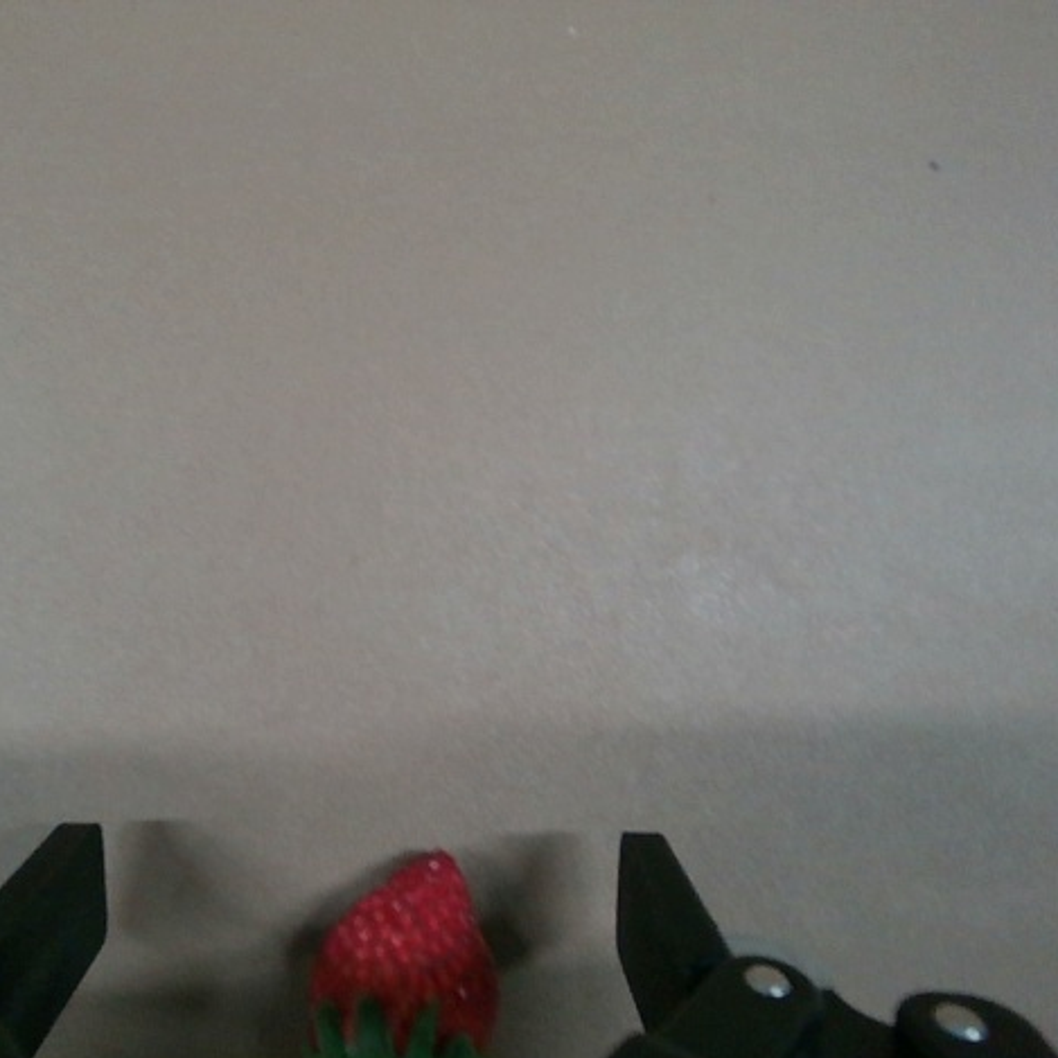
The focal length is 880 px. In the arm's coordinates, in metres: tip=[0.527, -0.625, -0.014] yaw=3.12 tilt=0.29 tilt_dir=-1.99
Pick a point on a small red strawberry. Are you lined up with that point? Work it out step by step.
Small red strawberry: at (402, 982)
Where the gripper would land: (362, 881)
Error right in the image ≈ 0.005 m
Error up in the image ≈ -0.009 m
Image right, in the arm's axes = (cos(yaw), sin(yaw)) = (cos(3.12), sin(3.12)) = (-1.000, 0.022)
Image up, in the arm's axes = (-sin(yaw), cos(yaw)) = (-0.022, -1.000)
Move = error right × image right + error up × image up = 0.005 × (-1.000, 0.022) + (-0.009) × (-0.022, -1.000) = (-0.005, 0.009) m
Target = tip + move = (0.527, -0.625) + (-0.005, 0.009) = (0.522, -0.616) m
Distance to move = √((-0.005)² + 0.009²) = 0.010 m
Lined up (within 0.02 m)? 0.010 < 0.02, so yes
